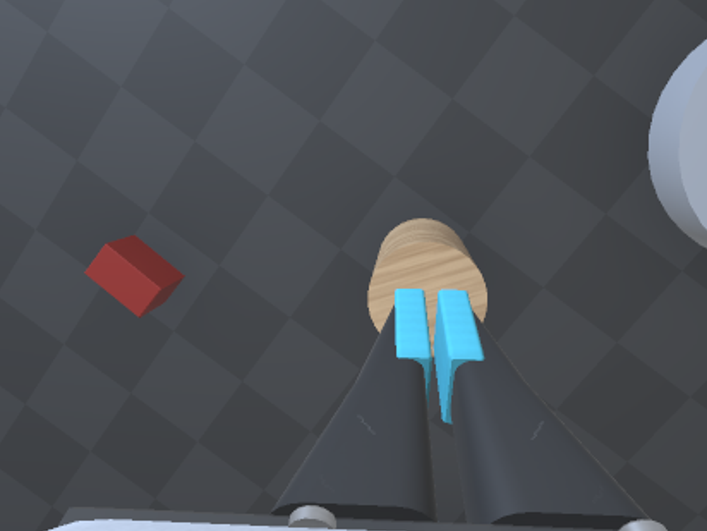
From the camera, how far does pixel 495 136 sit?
0.673 feet

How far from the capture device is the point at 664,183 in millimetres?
192

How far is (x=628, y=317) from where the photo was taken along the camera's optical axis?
0.219 meters

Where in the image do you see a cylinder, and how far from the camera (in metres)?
(424, 270), 0.165 metres

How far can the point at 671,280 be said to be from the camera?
21.2 cm

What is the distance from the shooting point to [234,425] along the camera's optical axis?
0.259 metres

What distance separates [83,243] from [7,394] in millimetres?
101

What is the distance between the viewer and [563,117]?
19.9 centimetres

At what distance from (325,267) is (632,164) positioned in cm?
15.2

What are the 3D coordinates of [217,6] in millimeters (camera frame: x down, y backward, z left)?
(-123, -206, 64)

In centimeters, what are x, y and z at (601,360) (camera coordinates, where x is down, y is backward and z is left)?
(4.5, -22.5, -12.2)

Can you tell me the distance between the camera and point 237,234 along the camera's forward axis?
0.761 feet

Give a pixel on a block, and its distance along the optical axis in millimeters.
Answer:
[134, 274], 218 millimeters

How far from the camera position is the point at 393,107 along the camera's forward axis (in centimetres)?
20.7
